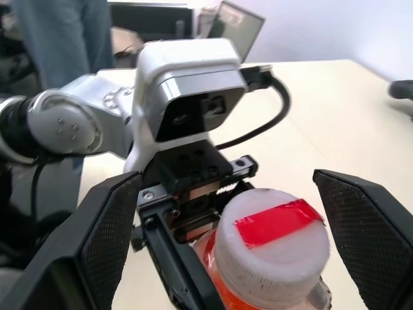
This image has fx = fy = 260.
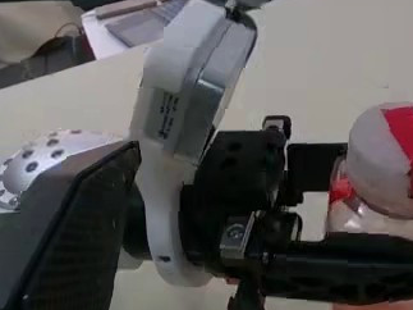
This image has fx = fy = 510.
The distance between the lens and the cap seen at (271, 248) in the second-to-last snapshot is 0.083 m.
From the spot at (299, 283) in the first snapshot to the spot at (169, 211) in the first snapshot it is 0.067 m.
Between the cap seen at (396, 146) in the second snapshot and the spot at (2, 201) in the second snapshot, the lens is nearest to the cap seen at (396, 146) in the second snapshot.
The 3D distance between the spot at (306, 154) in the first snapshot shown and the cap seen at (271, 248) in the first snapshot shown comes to 0.365 m.
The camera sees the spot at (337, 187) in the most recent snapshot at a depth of 0.176 m.
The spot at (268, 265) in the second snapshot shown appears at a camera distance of 0.169 m.
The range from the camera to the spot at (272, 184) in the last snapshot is 0.187 m.
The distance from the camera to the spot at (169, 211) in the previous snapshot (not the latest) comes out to 0.125 m.
